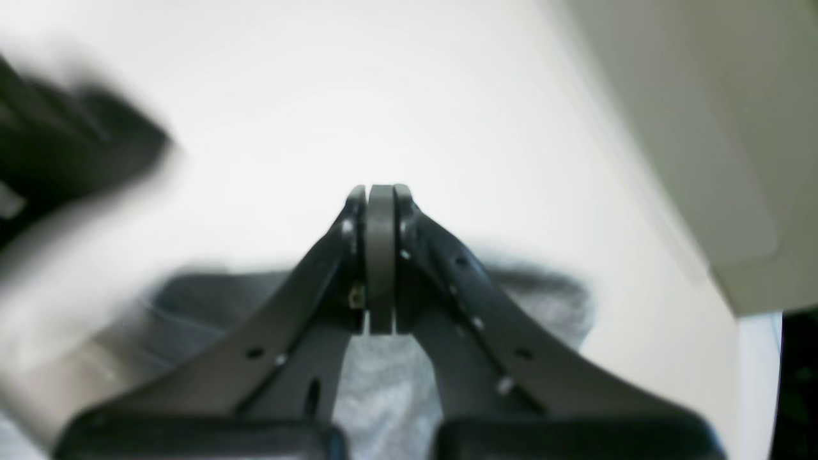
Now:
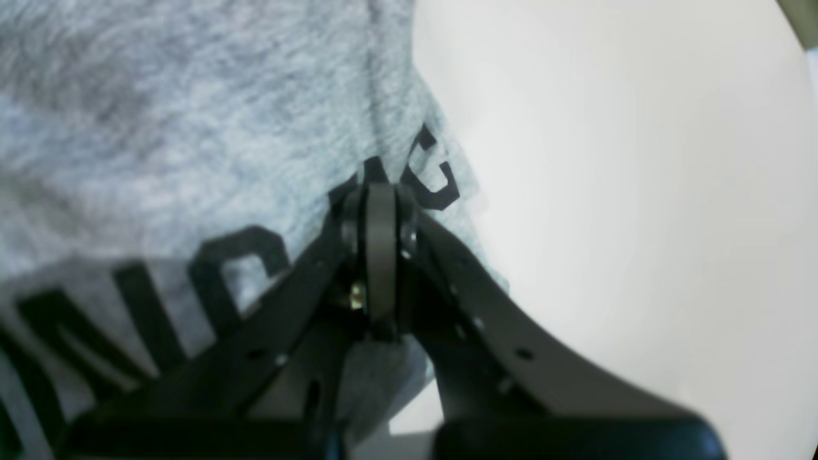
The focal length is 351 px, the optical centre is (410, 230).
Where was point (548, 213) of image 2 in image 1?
out of view
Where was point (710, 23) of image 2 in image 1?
[634, 335]
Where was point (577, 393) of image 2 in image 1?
on the gripper
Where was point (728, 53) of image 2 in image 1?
[645, 351]
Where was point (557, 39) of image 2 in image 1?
hidden
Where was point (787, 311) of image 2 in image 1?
out of view
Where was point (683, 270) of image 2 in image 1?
out of view
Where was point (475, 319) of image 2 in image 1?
on the gripper
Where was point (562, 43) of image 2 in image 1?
hidden
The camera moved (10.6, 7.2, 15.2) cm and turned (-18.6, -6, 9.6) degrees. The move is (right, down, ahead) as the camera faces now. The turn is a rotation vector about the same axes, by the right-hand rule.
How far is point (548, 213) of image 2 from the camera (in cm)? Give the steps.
In image 1: out of view, so can't triangulate
Depth by eye ≈ 15.4 cm
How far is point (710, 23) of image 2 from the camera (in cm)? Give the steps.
In image 1: (634, 335)
Lens distortion: small
Without the rotation = (634, 335) rotated by (18.6, 6, -9.6) degrees = (688, 178)
Parallax in y = 178 - 23 = 155 px
Pixels from centre = 178 - 230 = -52 px
Depth = (focal length × move down - pixels from centre × move ahead) / parallax = (351 × 7.2 - (-52) × 15.2) / 155 = (2527.2 - (-790.4)) / 155 = 3317.6 / 155 = 21.4 cm
